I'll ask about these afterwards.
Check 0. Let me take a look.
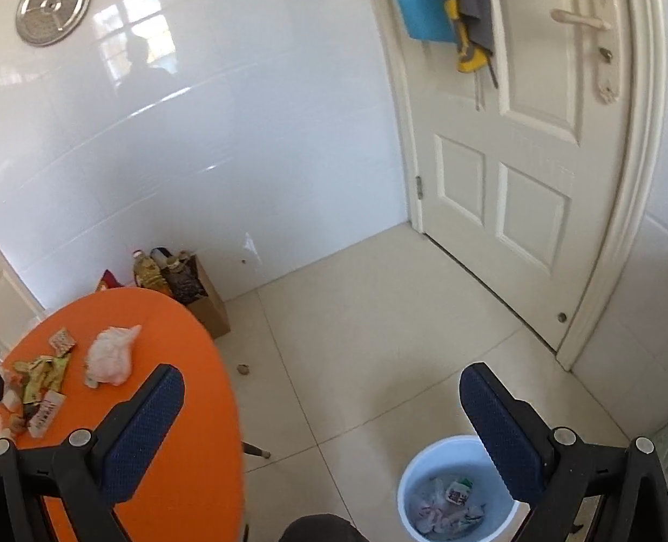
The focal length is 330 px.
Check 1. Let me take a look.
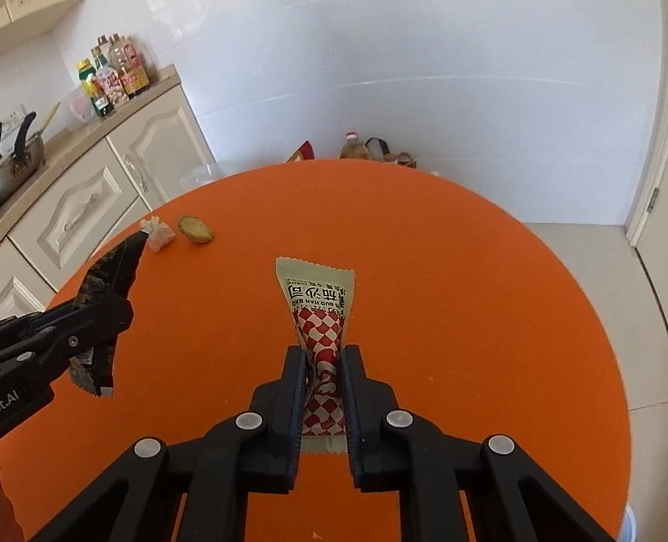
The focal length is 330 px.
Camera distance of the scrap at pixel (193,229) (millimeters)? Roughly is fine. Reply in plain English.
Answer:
The distance between the lens and the scrap at pixel (193,229) is 299 millimeters.
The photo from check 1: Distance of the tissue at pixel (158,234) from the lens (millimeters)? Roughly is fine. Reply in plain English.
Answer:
Along the camera's viewing axis, the tissue at pixel (158,234) is 303 millimeters out.
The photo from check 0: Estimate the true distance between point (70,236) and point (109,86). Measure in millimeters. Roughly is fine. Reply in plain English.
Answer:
Point (109,86) lies at a distance from point (70,236) of about 572 millimeters.
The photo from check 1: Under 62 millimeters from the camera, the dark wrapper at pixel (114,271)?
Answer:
no
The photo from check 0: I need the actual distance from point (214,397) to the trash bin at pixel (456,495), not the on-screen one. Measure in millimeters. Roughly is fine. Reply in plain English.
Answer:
The Euclidean distance from point (214,397) to the trash bin at pixel (456,495) measures 705 millimeters.
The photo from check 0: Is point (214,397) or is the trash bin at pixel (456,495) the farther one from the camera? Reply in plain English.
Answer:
Of the pair point (214,397) and the trash bin at pixel (456,495), the one farther out is the trash bin at pixel (456,495).
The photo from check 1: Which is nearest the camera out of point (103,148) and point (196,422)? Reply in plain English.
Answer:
Looking at point (103,148) and point (196,422), the camera sits closer to point (196,422).
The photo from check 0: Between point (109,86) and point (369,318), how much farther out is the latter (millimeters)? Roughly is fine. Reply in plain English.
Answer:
The range offset of point (369,318) beyond point (109,86) is 442 millimeters.
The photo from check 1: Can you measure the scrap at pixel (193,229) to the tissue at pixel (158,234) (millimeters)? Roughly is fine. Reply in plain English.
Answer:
A string stretched from the scrap at pixel (193,229) to the tissue at pixel (158,234) would measure 43 millimeters.
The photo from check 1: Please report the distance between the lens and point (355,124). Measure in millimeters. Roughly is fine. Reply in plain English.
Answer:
Measured from the camera, point (355,124) is 1018 millimeters away.
